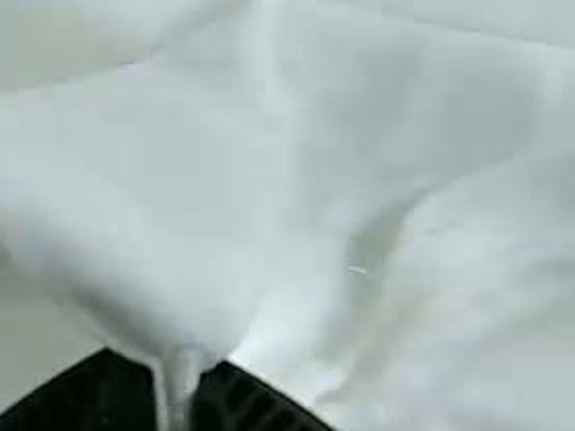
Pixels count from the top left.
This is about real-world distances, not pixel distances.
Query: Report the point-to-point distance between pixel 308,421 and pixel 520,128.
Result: roughly 0.11 m
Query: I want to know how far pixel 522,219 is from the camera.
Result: roughly 0.20 m
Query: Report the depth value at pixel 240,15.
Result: roughly 0.22 m
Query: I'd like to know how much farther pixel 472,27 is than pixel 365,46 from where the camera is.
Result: roughly 0.03 m
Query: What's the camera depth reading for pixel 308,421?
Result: roughly 0.10 m
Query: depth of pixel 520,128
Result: roughly 0.19 m
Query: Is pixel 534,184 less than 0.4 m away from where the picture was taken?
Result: yes
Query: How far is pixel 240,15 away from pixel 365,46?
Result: roughly 0.03 m
